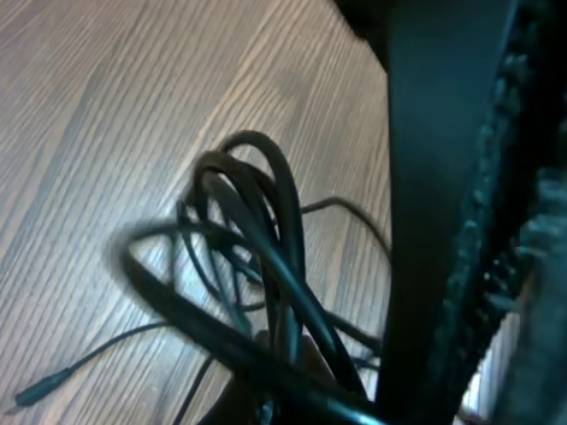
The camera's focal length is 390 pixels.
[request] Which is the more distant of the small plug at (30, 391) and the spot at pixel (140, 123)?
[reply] spot at pixel (140, 123)
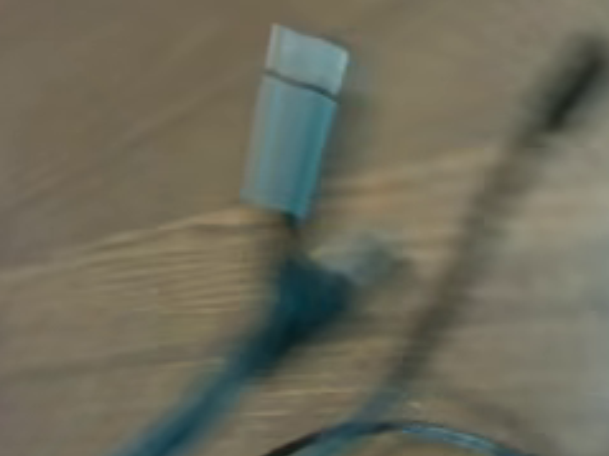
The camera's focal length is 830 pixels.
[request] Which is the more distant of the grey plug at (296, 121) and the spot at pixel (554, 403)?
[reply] grey plug at (296, 121)
